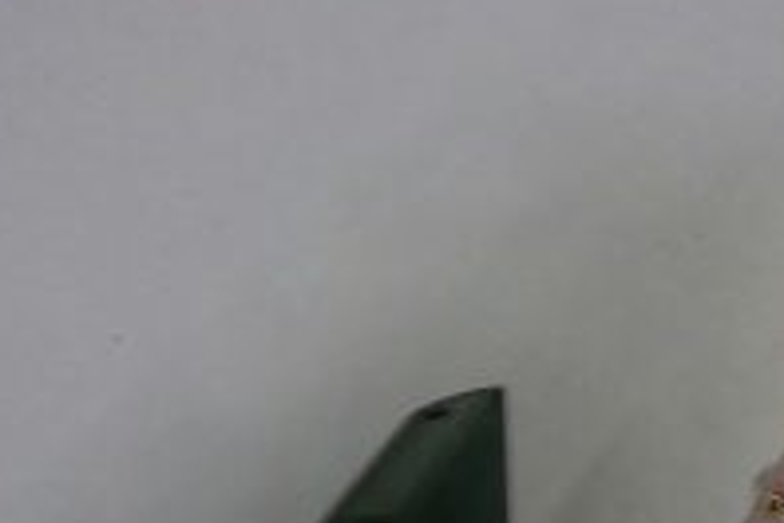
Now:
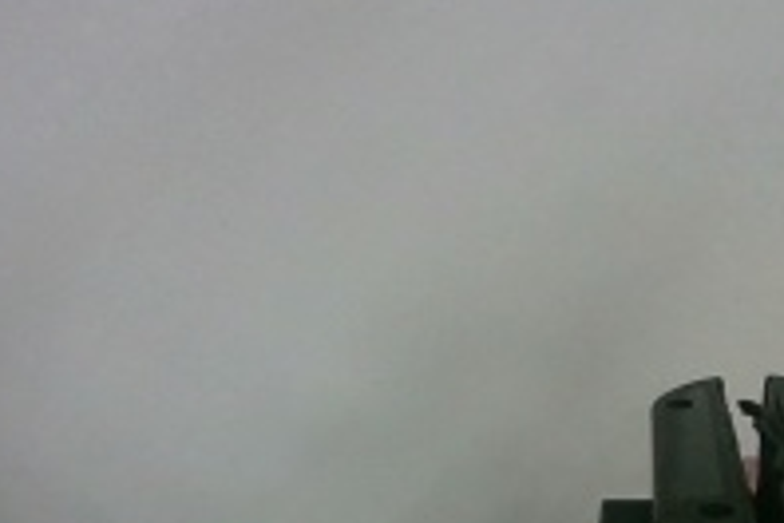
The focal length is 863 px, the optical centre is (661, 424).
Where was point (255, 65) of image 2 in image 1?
out of view
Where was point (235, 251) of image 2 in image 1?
out of view
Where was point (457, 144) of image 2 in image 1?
out of view
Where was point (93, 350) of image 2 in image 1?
out of view
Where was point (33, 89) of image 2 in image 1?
out of view
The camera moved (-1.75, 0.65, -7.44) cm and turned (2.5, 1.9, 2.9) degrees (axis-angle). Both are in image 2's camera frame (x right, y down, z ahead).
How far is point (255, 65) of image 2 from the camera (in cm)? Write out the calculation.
Same point in image 1: out of view, so can't triangulate
Estimated depth ≈ 23.3 cm
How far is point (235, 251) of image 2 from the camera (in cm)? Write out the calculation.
Same point in image 1: out of view, so can't triangulate
Estimated depth ≈ 20.9 cm
